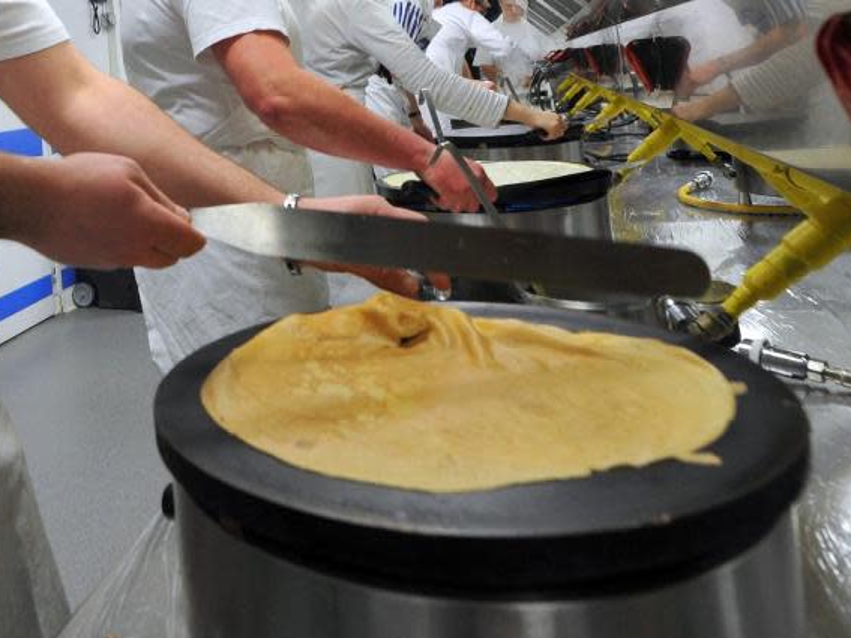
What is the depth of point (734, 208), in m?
2.123
